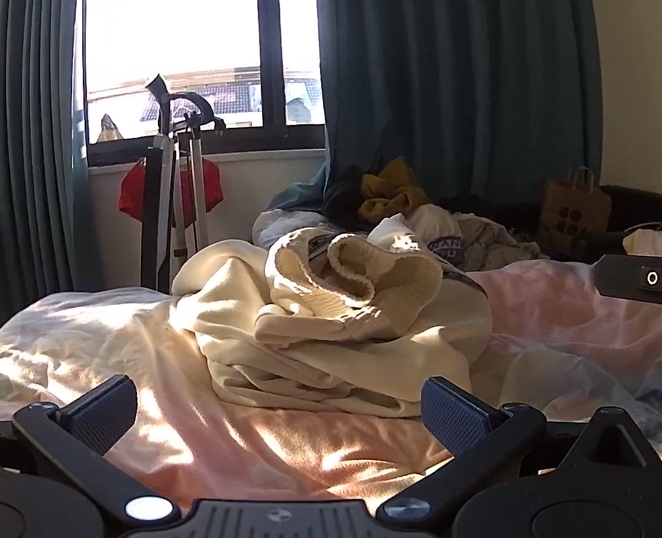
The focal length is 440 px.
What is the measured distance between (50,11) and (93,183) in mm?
762

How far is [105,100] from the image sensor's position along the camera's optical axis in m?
1.592

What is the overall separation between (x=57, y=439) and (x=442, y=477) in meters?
0.077

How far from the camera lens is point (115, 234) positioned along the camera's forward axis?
1626mm

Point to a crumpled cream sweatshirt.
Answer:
(334,329)

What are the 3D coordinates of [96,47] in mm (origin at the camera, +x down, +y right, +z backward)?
(-964, -975, -1519)

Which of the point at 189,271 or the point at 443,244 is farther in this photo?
the point at 443,244

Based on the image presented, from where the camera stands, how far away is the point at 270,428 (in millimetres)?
389

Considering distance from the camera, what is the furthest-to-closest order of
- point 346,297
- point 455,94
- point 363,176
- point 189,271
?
point 455,94 → point 363,176 → point 189,271 → point 346,297

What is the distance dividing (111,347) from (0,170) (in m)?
1.464

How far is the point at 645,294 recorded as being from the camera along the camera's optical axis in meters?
0.153

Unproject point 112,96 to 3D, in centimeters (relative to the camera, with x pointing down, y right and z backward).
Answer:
(-73.7, -90.2, -159.7)

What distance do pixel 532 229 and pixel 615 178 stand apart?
0.570 metres

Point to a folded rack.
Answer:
[175,211]

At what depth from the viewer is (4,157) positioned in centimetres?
138.4

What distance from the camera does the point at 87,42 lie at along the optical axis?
150.2 cm

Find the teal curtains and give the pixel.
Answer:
(446,57)

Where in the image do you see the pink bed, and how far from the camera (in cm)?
(216, 454), 34.2 cm

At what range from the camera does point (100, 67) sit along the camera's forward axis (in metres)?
1.550

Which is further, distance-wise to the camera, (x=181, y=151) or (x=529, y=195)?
(x=529, y=195)

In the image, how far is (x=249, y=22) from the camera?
1654mm
